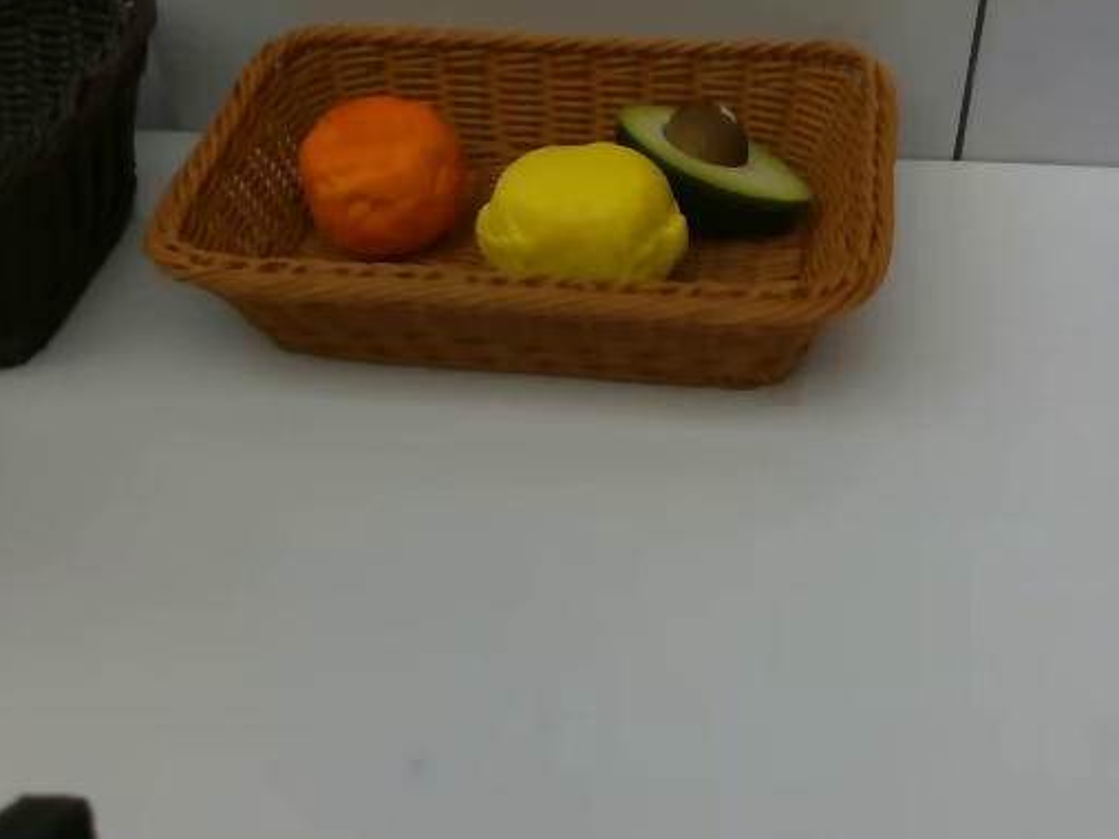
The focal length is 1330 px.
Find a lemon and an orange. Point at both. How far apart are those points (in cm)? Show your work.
Lemon: at (588, 213), depth: about 53.0 cm
Orange: at (382, 168), depth: about 56.4 cm
Offset in the image plane: about 9.1 cm
Depth offset = 56.4 - 53.0 = 3.4 cm
Distance = sqrt(offset in the image plane^2 + depth offset^2) = sqrt(9.1^2 + 3.4^2) = 9.7 cm
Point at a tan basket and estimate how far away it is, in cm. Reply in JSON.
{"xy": [740, 312], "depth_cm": 48.7}
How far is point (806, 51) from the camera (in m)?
0.606
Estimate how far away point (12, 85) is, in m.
0.653
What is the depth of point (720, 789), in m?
0.423
